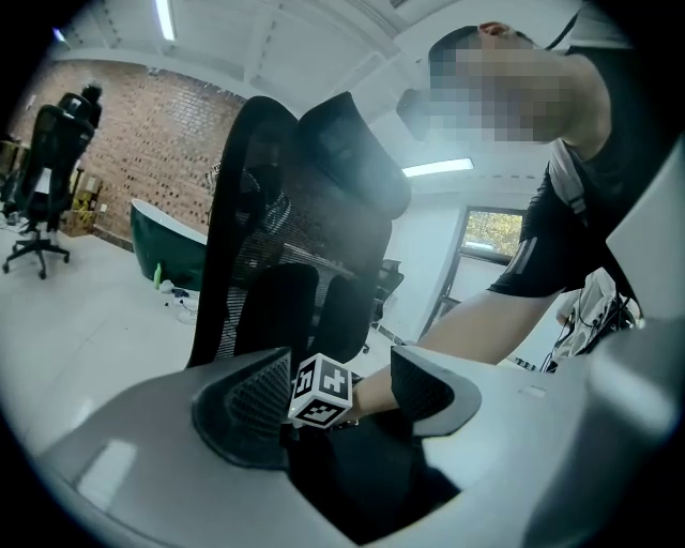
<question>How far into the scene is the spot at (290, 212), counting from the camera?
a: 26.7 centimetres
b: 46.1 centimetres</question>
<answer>a</answer>
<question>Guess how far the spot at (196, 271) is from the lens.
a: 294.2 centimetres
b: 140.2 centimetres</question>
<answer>b</answer>
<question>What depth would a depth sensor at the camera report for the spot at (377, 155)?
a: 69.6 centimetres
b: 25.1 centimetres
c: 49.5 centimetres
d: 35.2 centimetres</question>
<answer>d</answer>
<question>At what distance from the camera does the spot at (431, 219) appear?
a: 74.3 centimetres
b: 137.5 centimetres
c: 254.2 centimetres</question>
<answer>c</answer>
